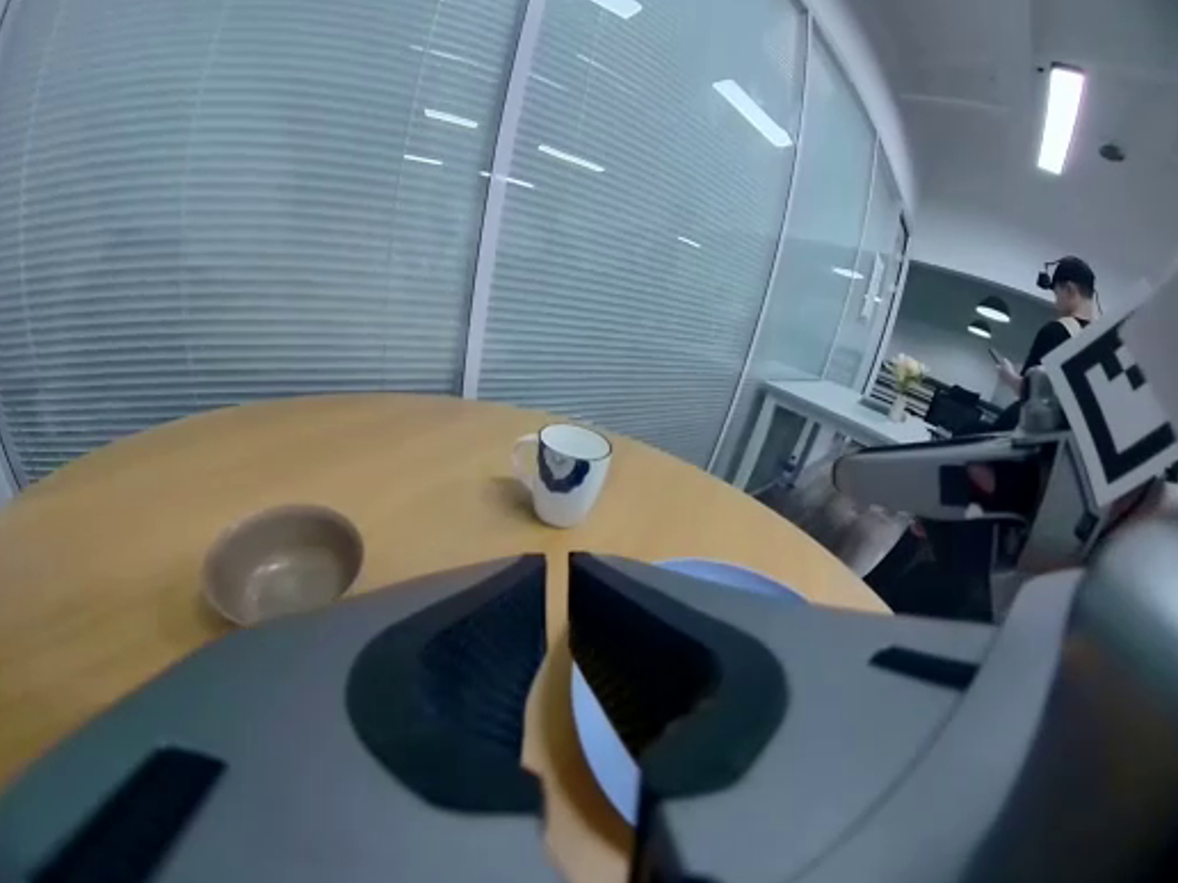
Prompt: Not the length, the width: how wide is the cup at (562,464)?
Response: Approximately 9.1 cm

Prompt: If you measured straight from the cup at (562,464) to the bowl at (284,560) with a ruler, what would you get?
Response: Approximately 25.9 cm

